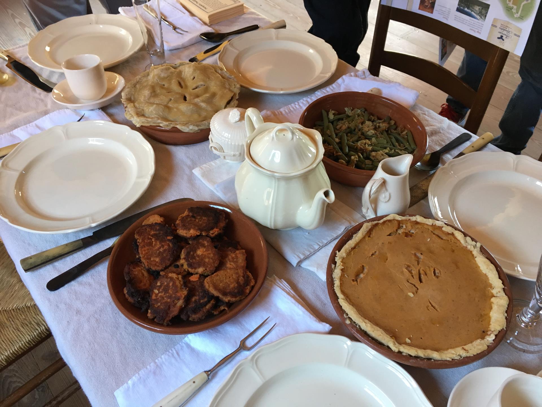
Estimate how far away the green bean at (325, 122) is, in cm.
94.1
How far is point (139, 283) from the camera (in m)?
0.632
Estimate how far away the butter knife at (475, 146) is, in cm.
84.8
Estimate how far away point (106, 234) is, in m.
0.723
